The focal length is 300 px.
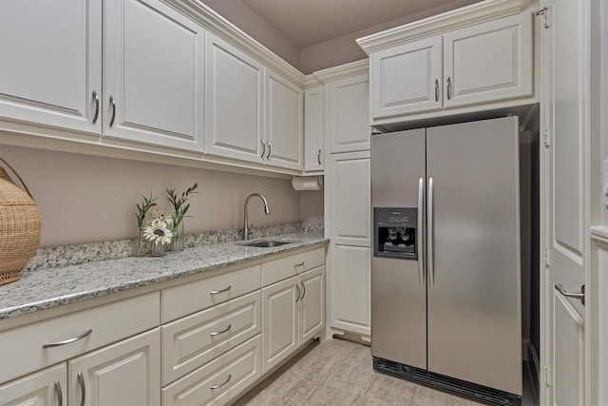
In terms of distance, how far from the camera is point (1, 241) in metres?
1.03

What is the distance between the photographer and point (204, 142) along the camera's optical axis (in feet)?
5.97

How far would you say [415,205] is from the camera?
2.00 metres

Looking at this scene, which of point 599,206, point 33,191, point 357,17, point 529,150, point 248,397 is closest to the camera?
point 599,206

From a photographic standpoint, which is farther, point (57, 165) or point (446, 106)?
point (446, 106)

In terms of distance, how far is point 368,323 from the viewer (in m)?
2.46

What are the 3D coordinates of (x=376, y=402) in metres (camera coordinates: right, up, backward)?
(0.44, -1.20, -1.83)

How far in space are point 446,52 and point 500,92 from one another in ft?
1.40

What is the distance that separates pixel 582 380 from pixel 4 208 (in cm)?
203

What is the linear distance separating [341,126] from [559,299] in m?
1.85

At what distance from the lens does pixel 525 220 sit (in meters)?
2.36

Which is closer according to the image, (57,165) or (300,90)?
(57,165)

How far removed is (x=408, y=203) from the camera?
2.03m

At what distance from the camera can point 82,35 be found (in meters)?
1.26

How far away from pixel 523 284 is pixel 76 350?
9.03 ft

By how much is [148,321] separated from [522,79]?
2309 mm

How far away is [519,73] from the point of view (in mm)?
1765

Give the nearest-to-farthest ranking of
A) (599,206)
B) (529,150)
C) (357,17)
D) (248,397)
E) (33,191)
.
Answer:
1. (599,206)
2. (33,191)
3. (248,397)
4. (529,150)
5. (357,17)

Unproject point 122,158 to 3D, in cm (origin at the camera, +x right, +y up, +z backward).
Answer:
(-100, 24, -166)

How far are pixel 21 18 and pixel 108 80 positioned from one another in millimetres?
318

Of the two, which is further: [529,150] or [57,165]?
[529,150]

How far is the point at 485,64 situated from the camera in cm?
186

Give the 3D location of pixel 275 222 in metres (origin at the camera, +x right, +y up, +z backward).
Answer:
(-0.28, -0.18, -2.93)
